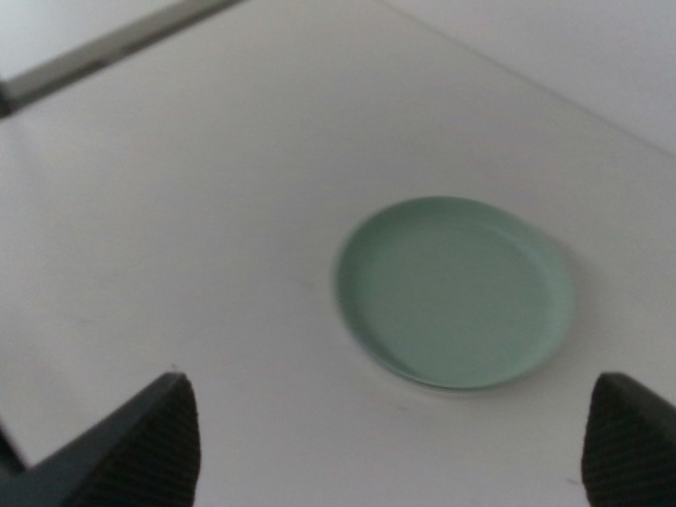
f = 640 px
**Is the spot at pixel (266,34) located more distant from the camera compared to the green bowl at (457,293)? Answer in JSON.**
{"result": true}

**What is the depth separation between the spot at pixel (418,380) and the spot at pixel (379,178), the farther of the two? (Unit: inches) Round it. Answer in JSON.**
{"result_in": 6}

**The spot at pixel (520,302) or the spot at pixel (602,72), farther from camera? Answer in JSON.**
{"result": "spot at pixel (602,72)"}

